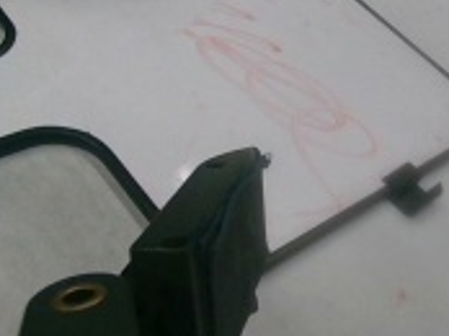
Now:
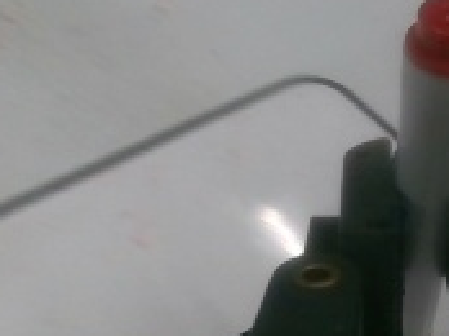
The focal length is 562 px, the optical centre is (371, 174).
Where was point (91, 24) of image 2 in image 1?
out of view
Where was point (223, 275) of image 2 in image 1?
out of view
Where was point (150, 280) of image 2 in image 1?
out of view
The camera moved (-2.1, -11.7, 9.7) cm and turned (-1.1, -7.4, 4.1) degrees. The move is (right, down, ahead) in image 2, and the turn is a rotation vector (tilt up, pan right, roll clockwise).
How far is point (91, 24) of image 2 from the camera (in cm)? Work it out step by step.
In image 1: out of view, so can't triangulate
Depth ≈ 23.7 cm
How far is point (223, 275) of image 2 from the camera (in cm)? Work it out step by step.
In image 1: out of view, so can't triangulate
Depth ≈ 16.9 cm
